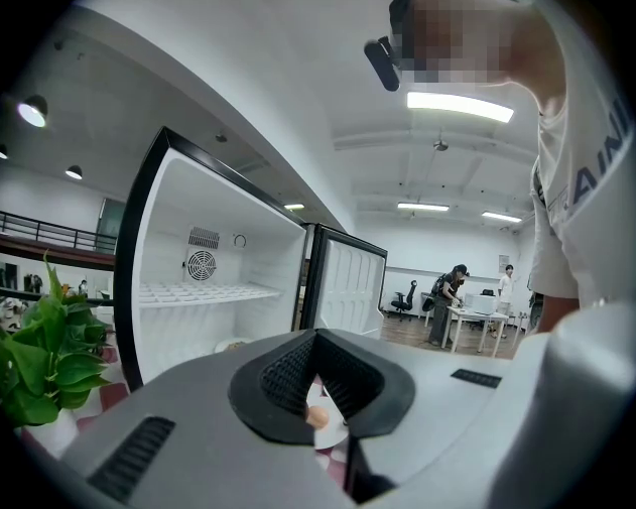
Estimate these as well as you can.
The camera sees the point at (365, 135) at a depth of 2.12 m.
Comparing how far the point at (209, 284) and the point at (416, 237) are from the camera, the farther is the point at (416, 237).
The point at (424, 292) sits 3.64 m from the camera.
